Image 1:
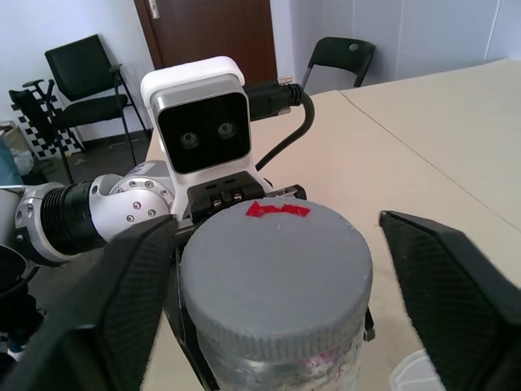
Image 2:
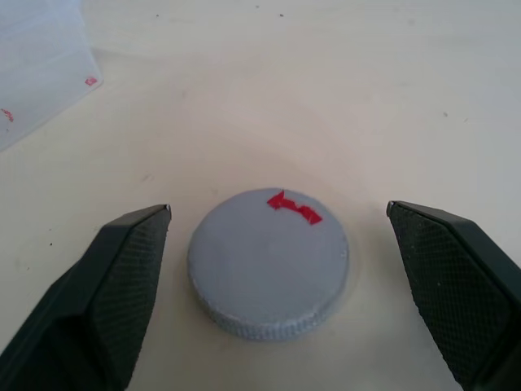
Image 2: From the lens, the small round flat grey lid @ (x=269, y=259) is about 8.9cm away.
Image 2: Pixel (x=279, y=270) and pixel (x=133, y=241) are 3.8cm apart.
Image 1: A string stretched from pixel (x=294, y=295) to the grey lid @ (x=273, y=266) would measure 1.0cm.
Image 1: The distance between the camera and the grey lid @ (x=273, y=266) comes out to 8.1cm.
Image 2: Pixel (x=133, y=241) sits 7.2cm from the camera.
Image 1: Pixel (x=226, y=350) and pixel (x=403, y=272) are 5.4cm apart.
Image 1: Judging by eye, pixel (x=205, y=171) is 16.8cm from the camera.
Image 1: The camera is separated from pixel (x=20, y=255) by 24.6cm.
